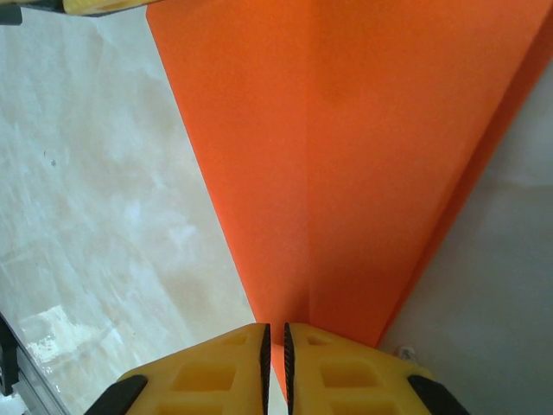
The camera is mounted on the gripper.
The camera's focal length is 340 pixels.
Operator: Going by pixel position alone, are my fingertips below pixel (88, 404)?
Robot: no
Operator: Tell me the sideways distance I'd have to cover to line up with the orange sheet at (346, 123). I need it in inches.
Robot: right: 0.6 in
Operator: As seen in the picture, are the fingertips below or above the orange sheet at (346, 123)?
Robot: below
